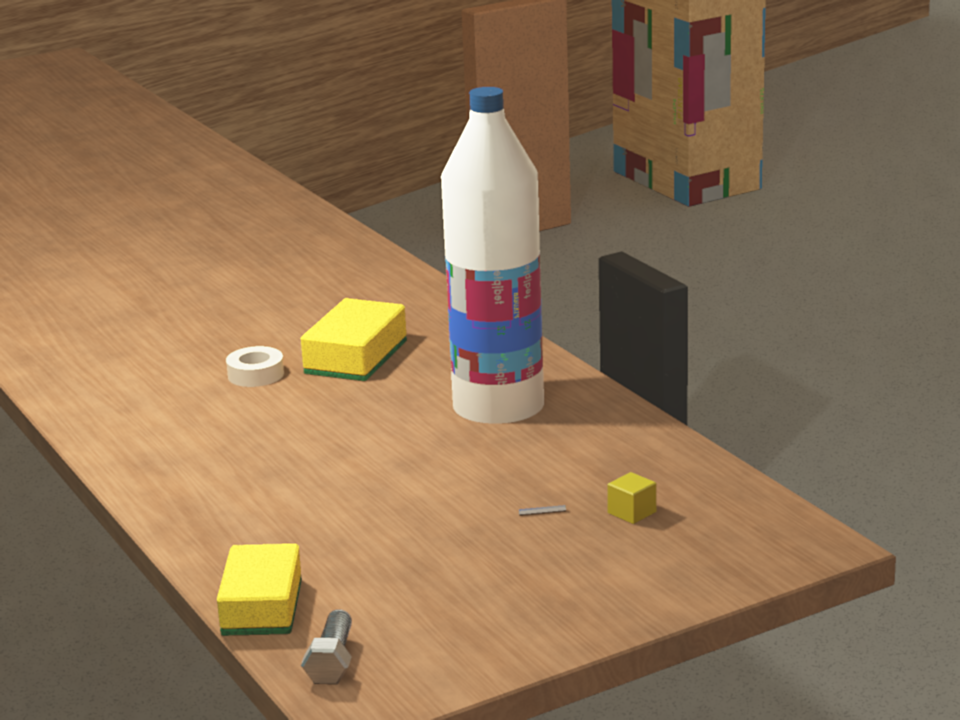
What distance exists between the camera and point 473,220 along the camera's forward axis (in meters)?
1.776

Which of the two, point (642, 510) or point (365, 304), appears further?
point (365, 304)

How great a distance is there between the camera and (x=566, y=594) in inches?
61.63

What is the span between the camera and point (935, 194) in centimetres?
491.7

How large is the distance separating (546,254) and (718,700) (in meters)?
1.886

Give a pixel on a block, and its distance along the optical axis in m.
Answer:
[632,497], 1.655 m

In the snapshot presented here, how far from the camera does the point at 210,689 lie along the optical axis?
3006 millimetres

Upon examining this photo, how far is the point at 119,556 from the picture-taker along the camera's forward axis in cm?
339.6

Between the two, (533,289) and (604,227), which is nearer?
(533,289)

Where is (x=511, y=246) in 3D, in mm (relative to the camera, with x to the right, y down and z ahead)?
(29, -103, 1787)

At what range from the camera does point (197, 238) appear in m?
2.351

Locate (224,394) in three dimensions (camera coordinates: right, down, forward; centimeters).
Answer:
(-25.2, 3.4, 194.0)

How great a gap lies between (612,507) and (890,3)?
4.988 metres

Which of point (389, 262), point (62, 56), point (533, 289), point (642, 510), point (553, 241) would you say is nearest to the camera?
point (642, 510)

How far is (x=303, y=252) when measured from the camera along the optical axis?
2.293 meters

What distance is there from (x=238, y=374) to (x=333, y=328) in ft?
0.349

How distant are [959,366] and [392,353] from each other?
2234 millimetres

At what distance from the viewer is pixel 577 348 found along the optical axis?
413.2 centimetres
